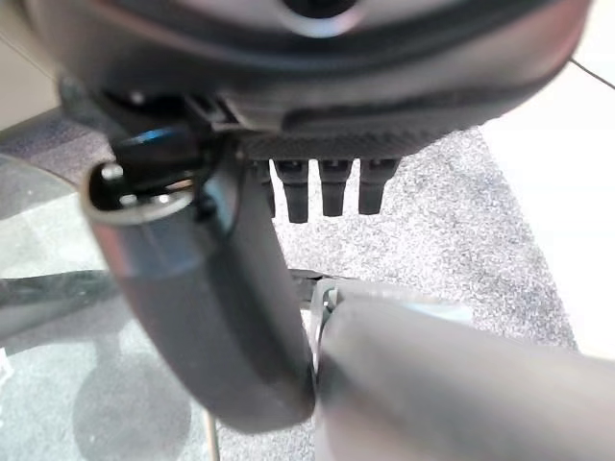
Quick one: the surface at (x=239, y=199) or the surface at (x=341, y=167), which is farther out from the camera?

The surface at (x=341, y=167)

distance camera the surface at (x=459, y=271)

~44.7 cm

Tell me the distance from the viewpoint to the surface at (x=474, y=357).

~8.1 cm

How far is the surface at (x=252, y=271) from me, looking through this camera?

~6.7 cm

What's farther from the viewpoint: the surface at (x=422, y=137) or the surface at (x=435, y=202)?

The surface at (x=435, y=202)

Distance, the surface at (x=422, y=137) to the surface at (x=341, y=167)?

~5.1 cm

